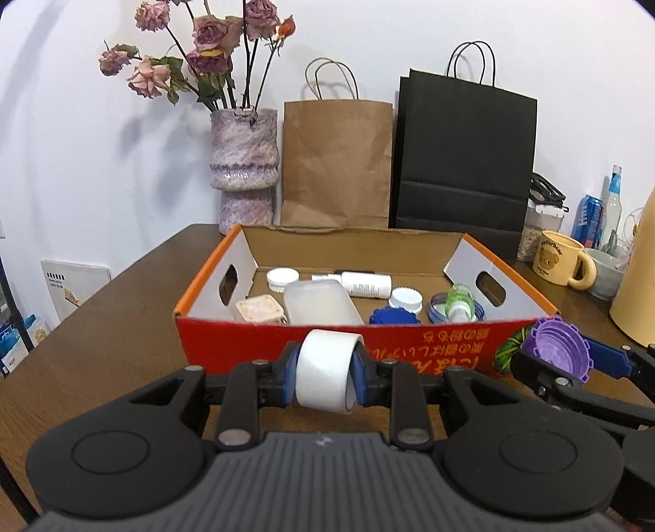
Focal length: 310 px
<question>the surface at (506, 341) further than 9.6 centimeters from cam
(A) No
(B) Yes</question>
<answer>(B) Yes</answer>
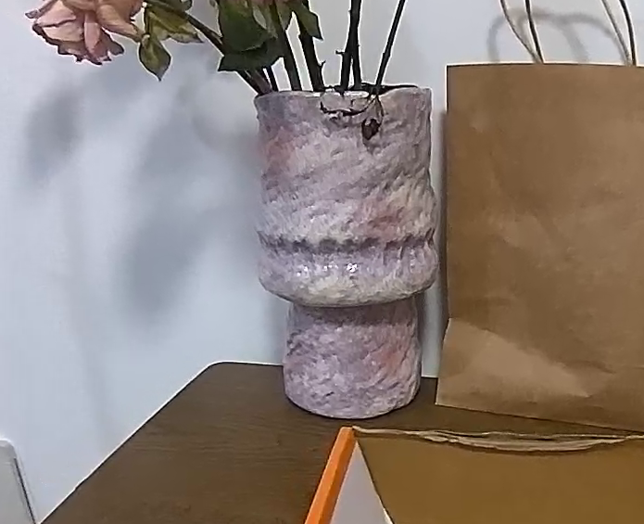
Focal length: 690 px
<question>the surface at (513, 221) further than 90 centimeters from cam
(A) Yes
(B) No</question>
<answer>(B) No</answer>
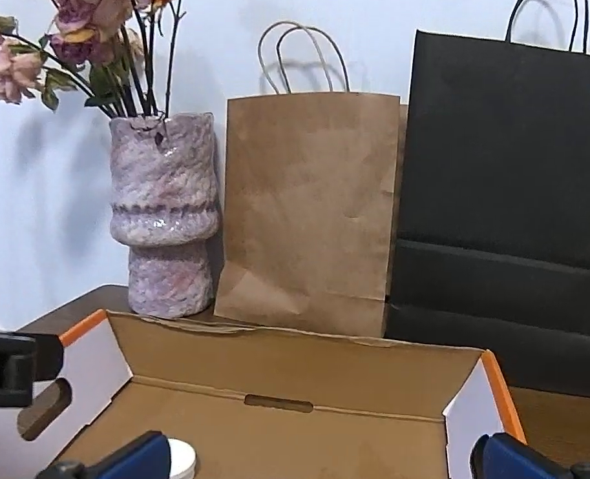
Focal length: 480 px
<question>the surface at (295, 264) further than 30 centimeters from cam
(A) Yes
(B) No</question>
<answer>(A) Yes</answer>
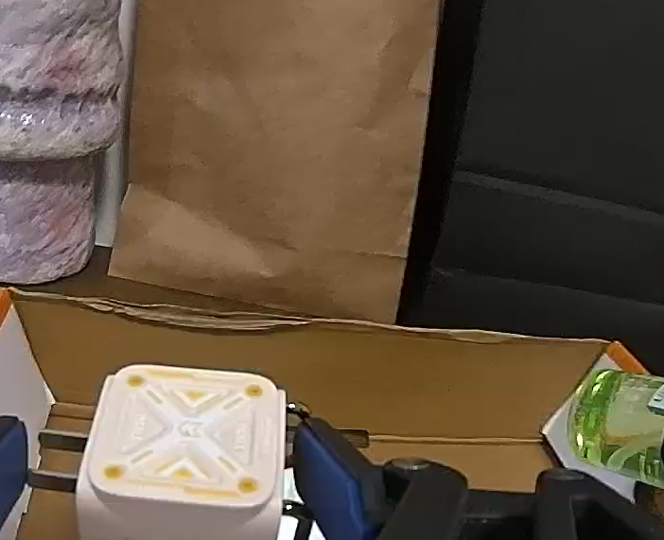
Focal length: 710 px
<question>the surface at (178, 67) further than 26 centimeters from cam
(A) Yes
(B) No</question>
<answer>(A) Yes</answer>
